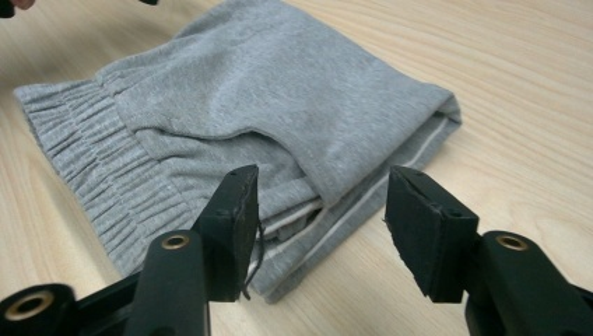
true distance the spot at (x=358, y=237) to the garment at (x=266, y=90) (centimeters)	10.4
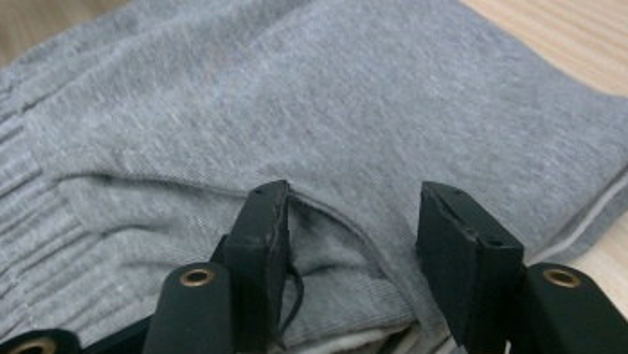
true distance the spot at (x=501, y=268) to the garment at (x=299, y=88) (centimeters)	8.1
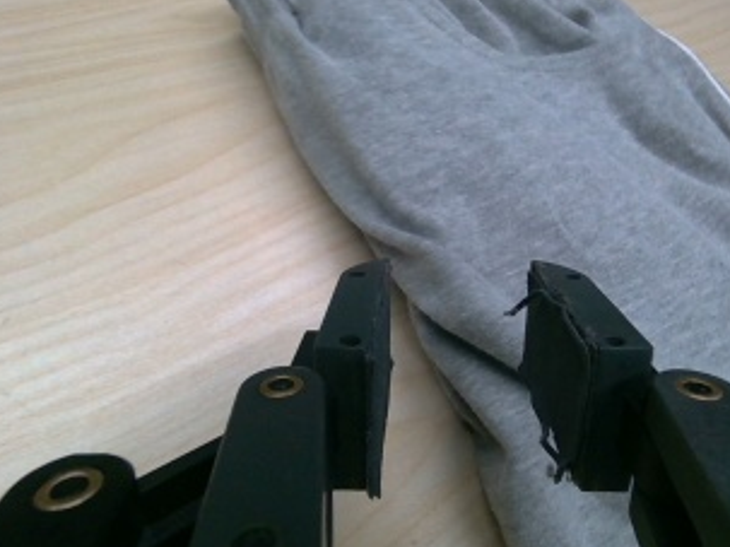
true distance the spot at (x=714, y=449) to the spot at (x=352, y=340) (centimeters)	4.9
